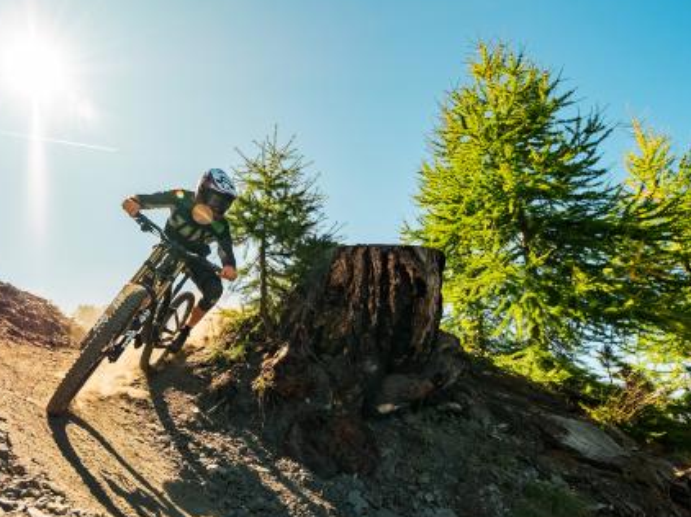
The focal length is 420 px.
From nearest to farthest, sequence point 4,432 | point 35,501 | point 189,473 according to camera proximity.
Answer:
point 35,501 < point 4,432 < point 189,473

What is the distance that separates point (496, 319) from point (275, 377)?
6.06m

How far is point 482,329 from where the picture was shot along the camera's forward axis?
11001 mm

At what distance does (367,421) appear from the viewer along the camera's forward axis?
698cm

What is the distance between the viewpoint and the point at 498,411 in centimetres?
812

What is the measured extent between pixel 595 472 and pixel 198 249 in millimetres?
7556

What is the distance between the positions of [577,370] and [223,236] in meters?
8.23

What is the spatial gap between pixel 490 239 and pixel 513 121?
3.06 metres

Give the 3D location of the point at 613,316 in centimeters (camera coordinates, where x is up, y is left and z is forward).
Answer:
(-136, -568, 993)

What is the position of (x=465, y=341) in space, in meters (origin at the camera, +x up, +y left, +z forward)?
(-2.19, -2.97, 11.10)

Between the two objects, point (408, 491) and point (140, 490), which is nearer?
point (140, 490)

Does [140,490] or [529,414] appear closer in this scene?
[140,490]

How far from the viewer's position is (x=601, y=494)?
6665 mm

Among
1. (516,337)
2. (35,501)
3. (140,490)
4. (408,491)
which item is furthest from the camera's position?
(516,337)

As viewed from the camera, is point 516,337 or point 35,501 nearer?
point 35,501

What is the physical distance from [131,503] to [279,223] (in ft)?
21.0

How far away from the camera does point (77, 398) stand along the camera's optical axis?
19.1 feet

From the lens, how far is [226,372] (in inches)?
289

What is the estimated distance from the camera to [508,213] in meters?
10.4

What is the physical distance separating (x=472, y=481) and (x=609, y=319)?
5.69 meters

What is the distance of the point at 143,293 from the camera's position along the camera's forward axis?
554 cm

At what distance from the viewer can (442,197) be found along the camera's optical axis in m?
11.3

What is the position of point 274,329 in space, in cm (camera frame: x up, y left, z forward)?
(-150, 150, 840)
